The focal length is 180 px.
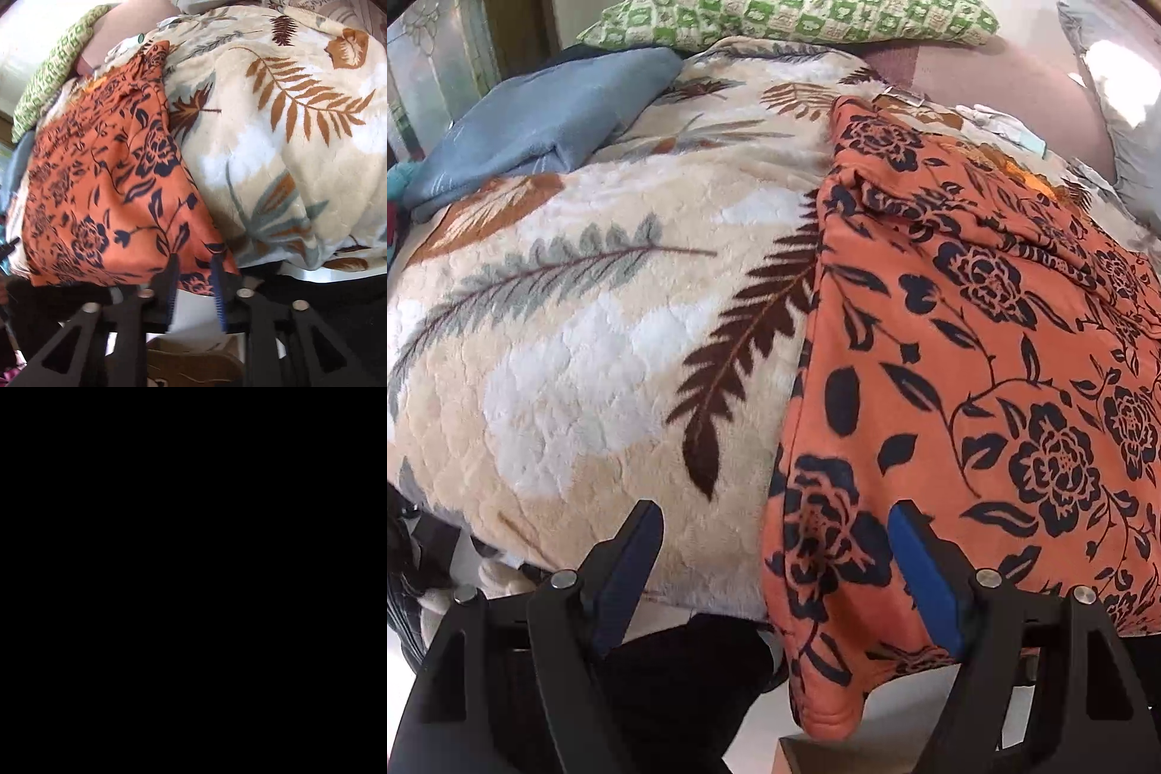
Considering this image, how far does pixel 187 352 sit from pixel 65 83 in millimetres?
1068

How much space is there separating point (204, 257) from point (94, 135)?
269 millimetres

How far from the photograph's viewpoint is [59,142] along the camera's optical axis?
33.6 centimetres

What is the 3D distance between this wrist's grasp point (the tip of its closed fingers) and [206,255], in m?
0.034

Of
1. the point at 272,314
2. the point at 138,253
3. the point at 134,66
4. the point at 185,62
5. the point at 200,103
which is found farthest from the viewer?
the point at 134,66

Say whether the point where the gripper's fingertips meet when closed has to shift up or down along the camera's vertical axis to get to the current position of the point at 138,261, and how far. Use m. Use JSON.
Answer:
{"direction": "down", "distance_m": 0.024}

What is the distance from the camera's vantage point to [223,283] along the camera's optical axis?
8.6 centimetres

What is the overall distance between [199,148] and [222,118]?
0.039 m

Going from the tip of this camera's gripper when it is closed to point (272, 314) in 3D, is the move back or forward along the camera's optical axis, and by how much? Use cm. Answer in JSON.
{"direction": "back", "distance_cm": 6.7}

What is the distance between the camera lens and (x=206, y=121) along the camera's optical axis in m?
0.191

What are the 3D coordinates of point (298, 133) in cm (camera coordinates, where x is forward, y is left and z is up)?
(14.3, -9.7, 5.8)

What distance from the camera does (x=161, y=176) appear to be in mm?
179

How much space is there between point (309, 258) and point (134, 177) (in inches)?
8.38

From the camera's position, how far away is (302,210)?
129mm

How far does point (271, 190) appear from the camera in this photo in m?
0.138

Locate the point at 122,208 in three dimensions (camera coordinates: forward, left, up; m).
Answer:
(0.193, 0.079, -0.016)

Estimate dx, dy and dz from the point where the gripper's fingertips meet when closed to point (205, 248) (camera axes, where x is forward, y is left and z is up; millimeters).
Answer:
(30, -9, 0)

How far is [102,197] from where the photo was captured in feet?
0.683

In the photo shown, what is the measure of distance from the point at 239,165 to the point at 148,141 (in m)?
0.108

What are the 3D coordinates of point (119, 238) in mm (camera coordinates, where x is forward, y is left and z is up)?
(188, 82, -49)

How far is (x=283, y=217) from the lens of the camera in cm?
13.9

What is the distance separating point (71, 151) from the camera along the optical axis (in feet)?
0.976

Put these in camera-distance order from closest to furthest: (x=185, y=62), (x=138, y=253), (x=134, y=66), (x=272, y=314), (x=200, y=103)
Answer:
(x=272, y=314), (x=138, y=253), (x=200, y=103), (x=185, y=62), (x=134, y=66)

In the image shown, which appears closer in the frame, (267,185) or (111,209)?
(267,185)

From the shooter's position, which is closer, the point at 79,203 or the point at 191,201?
the point at 191,201

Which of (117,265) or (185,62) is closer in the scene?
(117,265)

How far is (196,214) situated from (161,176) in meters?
0.053
